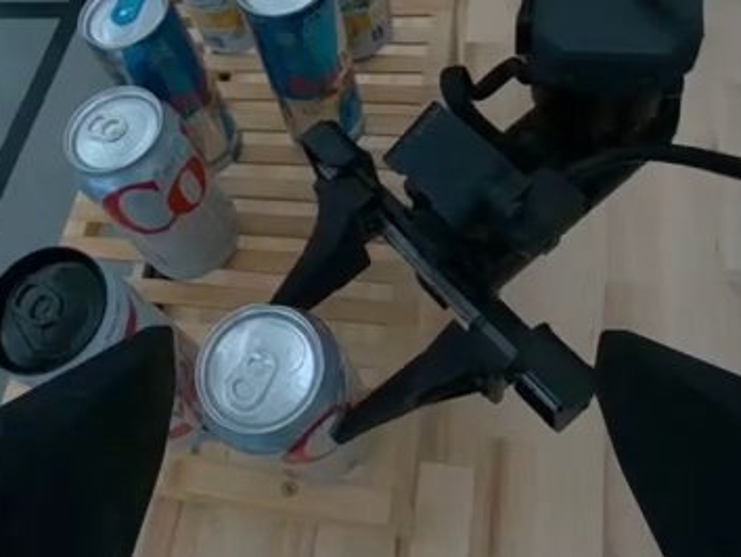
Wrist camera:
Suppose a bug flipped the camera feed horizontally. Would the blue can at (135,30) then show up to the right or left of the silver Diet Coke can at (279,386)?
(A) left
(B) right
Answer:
(B)
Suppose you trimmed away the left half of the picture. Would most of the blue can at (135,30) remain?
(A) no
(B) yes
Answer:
(A)
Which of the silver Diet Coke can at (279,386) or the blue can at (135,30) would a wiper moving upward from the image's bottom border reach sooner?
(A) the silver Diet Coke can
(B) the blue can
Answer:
(A)
